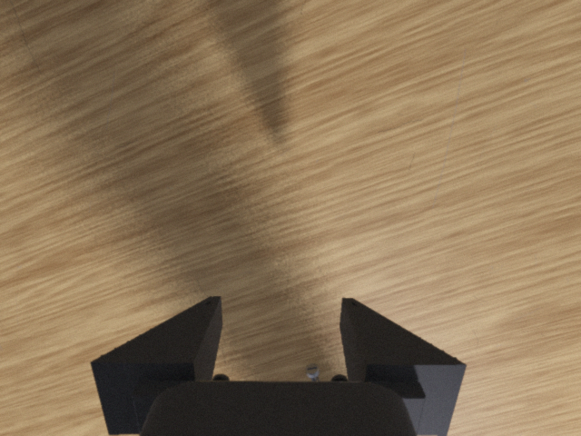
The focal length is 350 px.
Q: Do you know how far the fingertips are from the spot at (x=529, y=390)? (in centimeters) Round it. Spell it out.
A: twenty-two centimetres
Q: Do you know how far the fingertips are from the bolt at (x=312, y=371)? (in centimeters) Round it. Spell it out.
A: ten centimetres
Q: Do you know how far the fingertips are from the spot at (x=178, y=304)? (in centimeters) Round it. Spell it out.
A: nine centimetres
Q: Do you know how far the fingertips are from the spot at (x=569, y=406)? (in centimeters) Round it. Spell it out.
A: twenty-five centimetres
